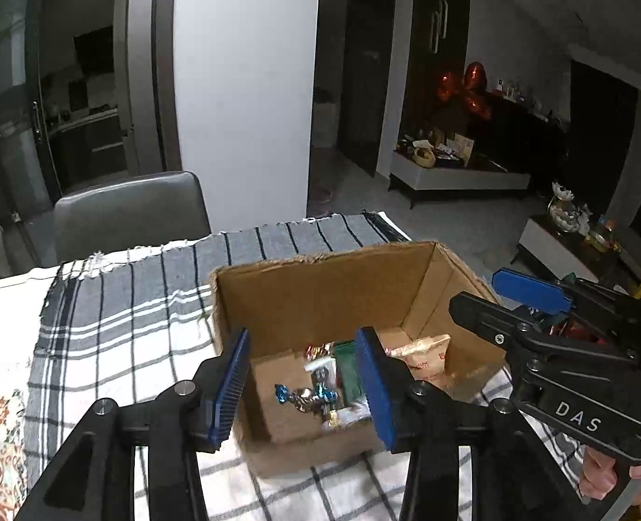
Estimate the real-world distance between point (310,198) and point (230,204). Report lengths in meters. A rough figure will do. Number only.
0.58
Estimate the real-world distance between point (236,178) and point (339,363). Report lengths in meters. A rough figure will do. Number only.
1.14
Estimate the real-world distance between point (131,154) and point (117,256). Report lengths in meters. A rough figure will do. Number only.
1.07
